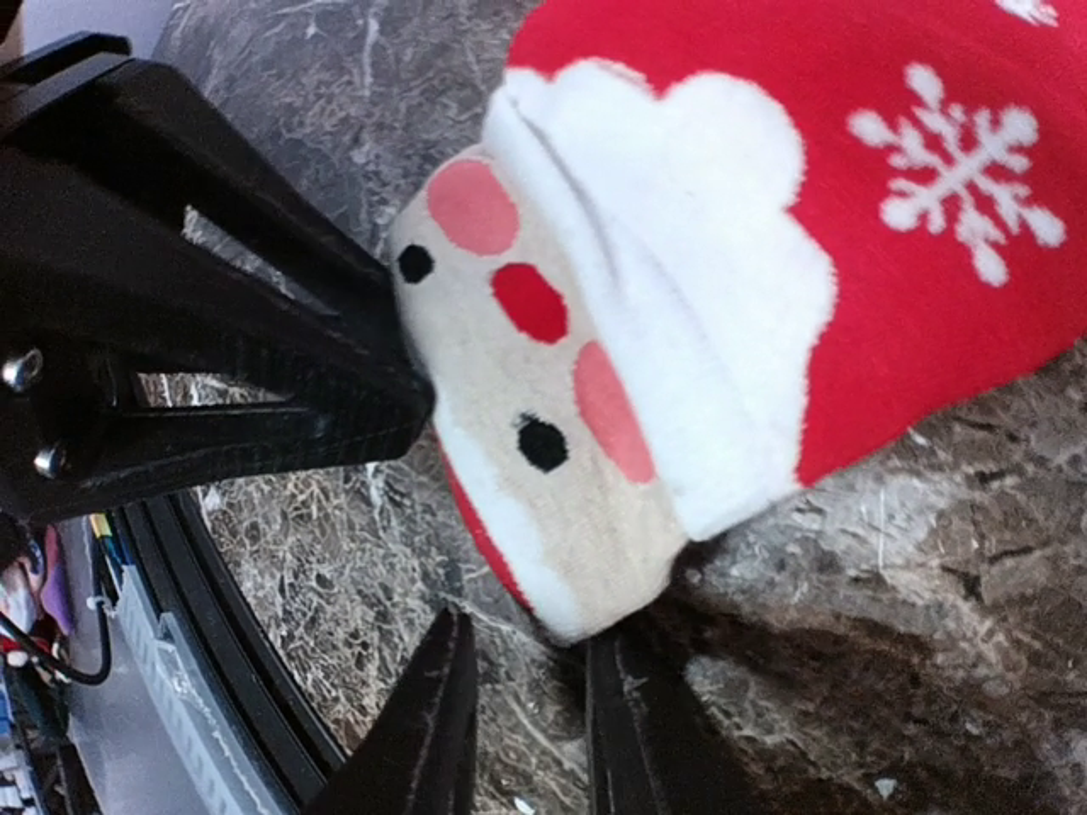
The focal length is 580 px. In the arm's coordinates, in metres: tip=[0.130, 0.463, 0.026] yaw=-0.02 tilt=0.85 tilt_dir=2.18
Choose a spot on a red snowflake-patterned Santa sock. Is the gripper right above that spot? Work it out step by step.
Red snowflake-patterned Santa sock: pixel (741, 236)
Where the gripper would land: (534, 616)
Error right in the image ≈ 0.031 m
Error up in the image ≈ 0.050 m
Image right, in the arm's axes = (cos(yaw), sin(yaw)) = (cos(-0.02), sin(-0.02)) = (1.000, -0.020)
Image up, in the arm's axes = (-sin(yaw), cos(yaw)) = (0.020, 1.000)
Move = error right × image right + error up × image up = 0.031 × (1.000, -0.020) + 0.050 × (0.020, 1.000) = (0.032, 0.049) m
Target = tip + move = (0.130, 0.463) + (0.032, 0.049) = (0.162, 0.512) m
Length of the move = √(0.032² + 0.049²) = 0.059 m
Lined up (within 0.02 m)? 0.059 ≥ 0.02, so no
